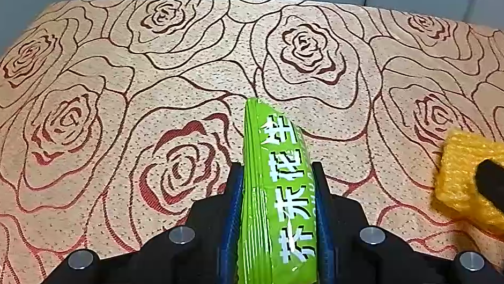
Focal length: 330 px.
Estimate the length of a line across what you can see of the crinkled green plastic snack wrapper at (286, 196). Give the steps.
True span ~ 2.1 cm
Endpoints: (243, 196), (314, 196)
Span in pixels = 314 - 243 = 71 px
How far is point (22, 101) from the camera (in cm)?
20.7
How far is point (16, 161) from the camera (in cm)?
16.7
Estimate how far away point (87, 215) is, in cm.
15.0
